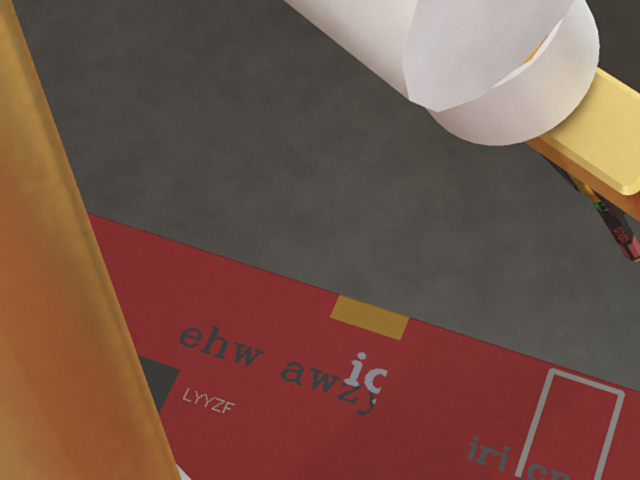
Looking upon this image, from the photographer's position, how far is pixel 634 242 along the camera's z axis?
0.71 metres

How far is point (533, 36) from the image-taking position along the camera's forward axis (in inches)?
16.12

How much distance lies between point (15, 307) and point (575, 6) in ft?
0.80

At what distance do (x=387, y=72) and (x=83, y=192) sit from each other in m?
1.51

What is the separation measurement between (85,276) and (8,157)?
0.06m

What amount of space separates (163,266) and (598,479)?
28.0 cm

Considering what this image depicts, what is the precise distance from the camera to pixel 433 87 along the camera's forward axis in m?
0.38

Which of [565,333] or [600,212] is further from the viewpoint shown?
[565,333]

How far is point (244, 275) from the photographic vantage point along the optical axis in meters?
0.81

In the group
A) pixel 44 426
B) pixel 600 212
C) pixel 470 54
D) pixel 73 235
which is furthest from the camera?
pixel 600 212

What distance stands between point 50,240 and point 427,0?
0.12 metres

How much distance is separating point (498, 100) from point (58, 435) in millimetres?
198

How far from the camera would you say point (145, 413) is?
0.38 metres

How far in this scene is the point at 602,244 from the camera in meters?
1.80

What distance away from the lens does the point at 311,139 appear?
190.2 centimetres

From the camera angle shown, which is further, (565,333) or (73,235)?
(565,333)

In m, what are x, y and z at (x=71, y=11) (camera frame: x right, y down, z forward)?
(-0.371, -0.341, 2.038)

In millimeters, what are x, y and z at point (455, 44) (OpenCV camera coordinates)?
(37, -54, 376)

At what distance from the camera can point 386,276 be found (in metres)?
1.77

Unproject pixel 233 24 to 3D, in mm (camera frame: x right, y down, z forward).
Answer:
(-128, -320, 2023)

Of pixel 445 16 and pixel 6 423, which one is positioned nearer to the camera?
pixel 6 423

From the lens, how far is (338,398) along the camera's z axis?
76.4 cm

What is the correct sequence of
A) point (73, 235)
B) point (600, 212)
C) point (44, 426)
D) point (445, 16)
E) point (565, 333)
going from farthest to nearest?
point (565, 333) > point (600, 212) > point (445, 16) > point (44, 426) > point (73, 235)
